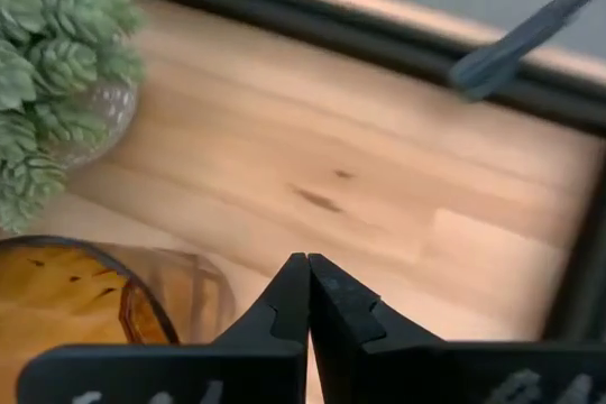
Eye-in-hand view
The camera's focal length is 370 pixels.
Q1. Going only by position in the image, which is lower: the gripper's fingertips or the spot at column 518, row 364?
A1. The spot at column 518, row 364

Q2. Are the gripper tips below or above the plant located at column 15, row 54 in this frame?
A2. Below

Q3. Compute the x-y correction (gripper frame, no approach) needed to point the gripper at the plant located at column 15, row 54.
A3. Left: 9.0 centimeters, up: 6.0 centimeters

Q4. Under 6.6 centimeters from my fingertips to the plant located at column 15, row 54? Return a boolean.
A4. False

